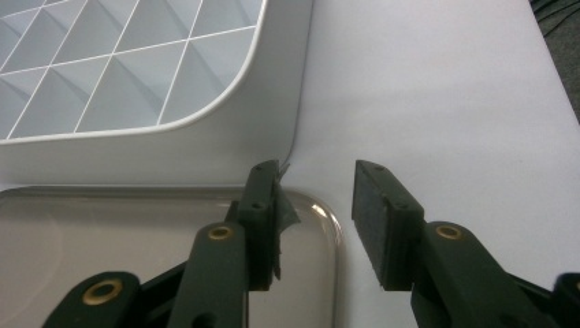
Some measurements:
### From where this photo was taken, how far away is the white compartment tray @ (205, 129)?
12.6 centimetres.

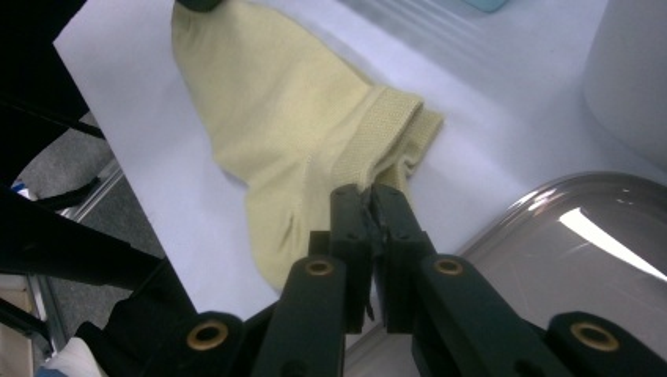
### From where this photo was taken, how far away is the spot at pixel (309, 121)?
15.6 centimetres.

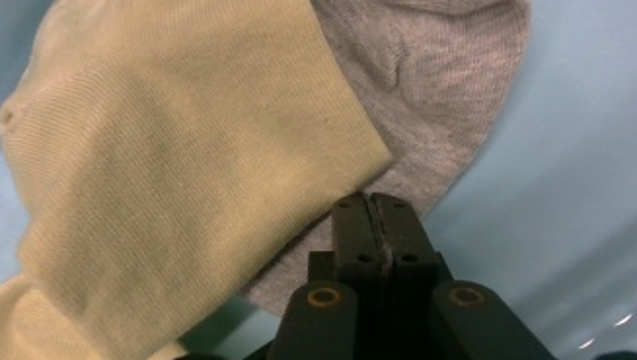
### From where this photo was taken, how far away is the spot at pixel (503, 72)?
9.8 centimetres.

